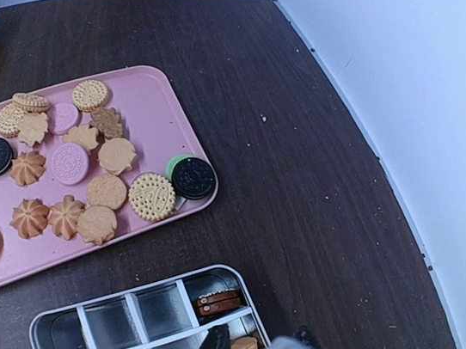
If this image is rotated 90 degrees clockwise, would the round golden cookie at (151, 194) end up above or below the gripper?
Above.
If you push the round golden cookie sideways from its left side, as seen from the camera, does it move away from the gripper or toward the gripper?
Toward the gripper.
